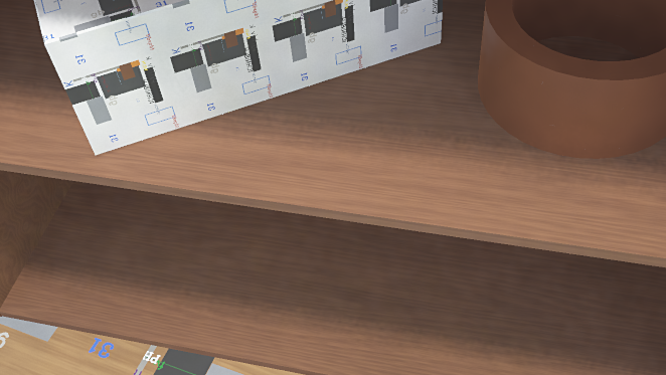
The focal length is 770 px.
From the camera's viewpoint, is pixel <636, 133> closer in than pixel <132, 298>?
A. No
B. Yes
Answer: B
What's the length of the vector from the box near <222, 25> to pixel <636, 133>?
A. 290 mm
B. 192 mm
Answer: B
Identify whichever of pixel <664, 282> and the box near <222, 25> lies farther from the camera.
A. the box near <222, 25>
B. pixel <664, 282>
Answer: B
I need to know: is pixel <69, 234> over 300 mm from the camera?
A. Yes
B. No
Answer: A
